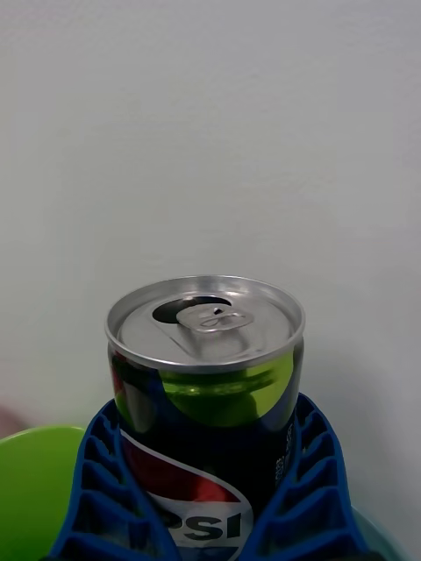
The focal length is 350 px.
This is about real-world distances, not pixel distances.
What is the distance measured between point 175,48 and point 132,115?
38 millimetres

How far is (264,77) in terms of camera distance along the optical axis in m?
0.149

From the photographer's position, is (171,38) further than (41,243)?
No

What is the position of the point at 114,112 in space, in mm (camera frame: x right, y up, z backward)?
(-49, 91, -183)

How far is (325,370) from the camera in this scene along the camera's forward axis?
18.9cm

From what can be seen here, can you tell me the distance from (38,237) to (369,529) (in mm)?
265

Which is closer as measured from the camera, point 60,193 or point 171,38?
point 171,38

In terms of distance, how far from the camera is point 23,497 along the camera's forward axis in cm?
30.3

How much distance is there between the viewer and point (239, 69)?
0.152 m

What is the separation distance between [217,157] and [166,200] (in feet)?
0.125

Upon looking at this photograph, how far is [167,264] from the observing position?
20.6 cm

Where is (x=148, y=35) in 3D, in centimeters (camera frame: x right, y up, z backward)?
(-2.8, 11.8, -16.2)

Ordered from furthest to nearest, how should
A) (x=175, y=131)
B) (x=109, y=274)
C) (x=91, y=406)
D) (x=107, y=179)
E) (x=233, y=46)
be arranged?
(x=91, y=406), (x=109, y=274), (x=107, y=179), (x=175, y=131), (x=233, y=46)

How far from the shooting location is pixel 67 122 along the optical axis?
0.197 m

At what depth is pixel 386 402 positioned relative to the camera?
0.181m

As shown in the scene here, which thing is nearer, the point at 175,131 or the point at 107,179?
the point at 175,131

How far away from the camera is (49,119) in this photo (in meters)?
0.202

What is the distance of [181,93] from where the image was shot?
16.5 centimetres

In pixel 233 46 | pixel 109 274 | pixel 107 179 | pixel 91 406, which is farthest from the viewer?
pixel 91 406

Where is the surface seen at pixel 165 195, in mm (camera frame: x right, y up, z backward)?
(-23, 48, -189)

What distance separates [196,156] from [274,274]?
0.236 ft

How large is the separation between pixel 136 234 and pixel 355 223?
12.1 cm

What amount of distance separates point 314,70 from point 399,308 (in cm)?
11.2
